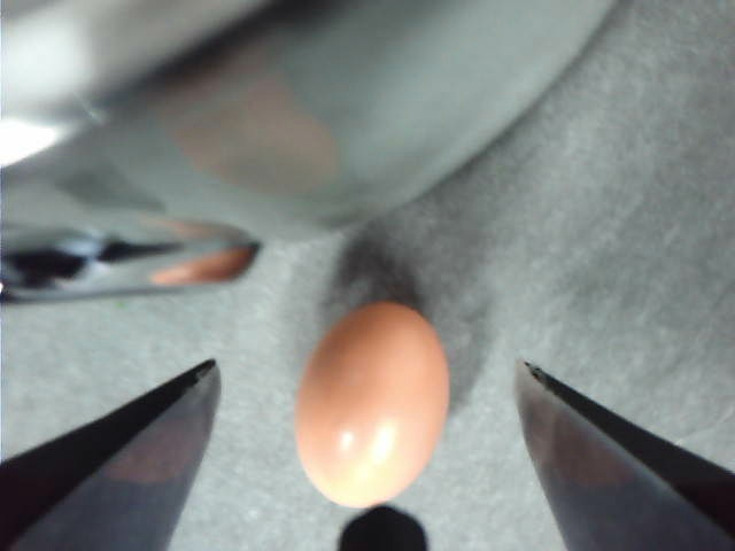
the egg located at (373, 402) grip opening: 4.2 centimetres
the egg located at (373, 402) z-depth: 13.5 centimetres
